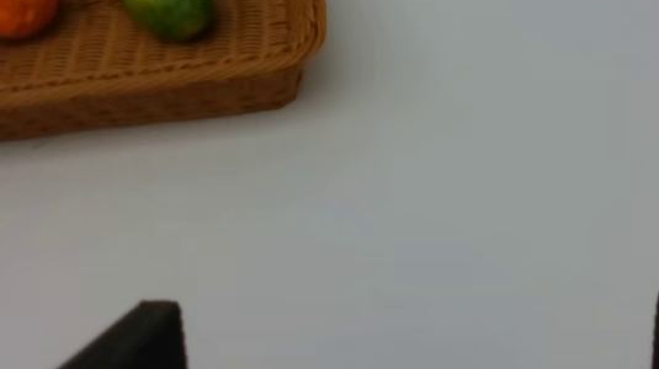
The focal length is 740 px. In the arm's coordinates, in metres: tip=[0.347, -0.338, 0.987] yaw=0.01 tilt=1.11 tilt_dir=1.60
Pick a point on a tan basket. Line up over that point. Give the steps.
Tan basket: at (160, 90)
Spot straight below the gripper: below the image
Error right in the image ≈ -0.159 m
Error up in the image ≈ 0.288 m
Image right, in the arm's axes = (cos(yaw), sin(yaw)) = (cos(0.01), sin(0.01)) = (1.000, 0.010)
Image up, in the arm's axes = (-sin(yaw), cos(yaw)) = (-0.010, 1.000)
Move = error right × image right + error up × image up = -0.159 × (1.000, 0.010) + 0.288 × (-0.010, 1.000) = (-0.162, 0.286) m
Goal = tip + move = (0.347, -0.338) + (-0.162, 0.286) = (0.185, -0.052) m
Distance to move = √((-0.162)² + 0.286²) = 0.329 m
Already lined up (within 0.02 m)? 0.329 ≥ 0.02, so no
